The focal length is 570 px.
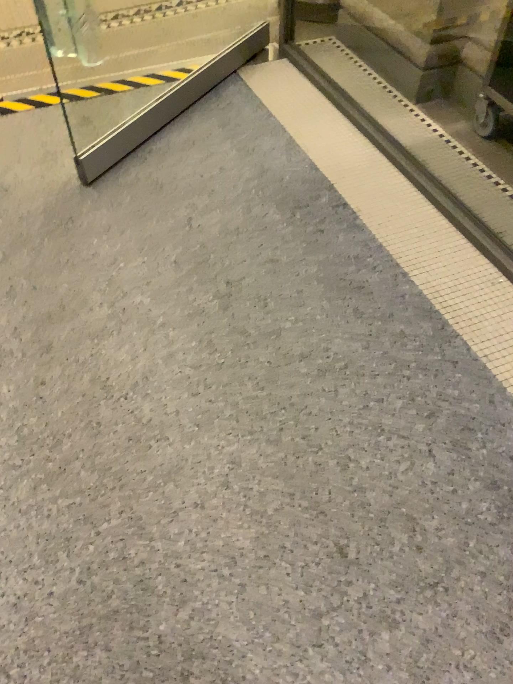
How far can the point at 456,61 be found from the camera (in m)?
2.35

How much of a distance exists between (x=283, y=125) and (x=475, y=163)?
773 millimetres

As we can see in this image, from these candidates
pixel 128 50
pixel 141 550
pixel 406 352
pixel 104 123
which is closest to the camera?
pixel 141 550

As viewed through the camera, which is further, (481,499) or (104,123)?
(104,123)

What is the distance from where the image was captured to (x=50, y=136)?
2.27m

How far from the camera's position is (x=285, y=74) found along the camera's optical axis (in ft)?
8.55

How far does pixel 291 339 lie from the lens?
62.5 inches

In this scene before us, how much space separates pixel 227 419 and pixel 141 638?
0.52m

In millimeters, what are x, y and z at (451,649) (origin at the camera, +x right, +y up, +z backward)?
(379, -608, -1092)

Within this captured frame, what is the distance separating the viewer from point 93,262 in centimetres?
179

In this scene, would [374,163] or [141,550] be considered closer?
[141,550]

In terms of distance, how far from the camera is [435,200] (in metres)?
1.96

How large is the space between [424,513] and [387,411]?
0.88 feet

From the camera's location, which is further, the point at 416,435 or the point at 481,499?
the point at 416,435

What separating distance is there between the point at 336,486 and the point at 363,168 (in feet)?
4.23

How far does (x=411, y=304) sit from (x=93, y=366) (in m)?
0.93

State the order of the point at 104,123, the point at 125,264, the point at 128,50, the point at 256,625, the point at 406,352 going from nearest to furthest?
the point at 256,625 < the point at 406,352 < the point at 125,264 < the point at 104,123 < the point at 128,50

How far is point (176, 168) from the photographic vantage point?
6.95 feet

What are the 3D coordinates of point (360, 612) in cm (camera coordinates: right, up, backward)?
(21, -56, -114)

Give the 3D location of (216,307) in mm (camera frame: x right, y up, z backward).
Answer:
(-115, 81, -1664)

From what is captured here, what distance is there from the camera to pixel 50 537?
123 cm

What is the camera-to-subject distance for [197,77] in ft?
8.05

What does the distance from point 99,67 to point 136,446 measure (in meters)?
2.05
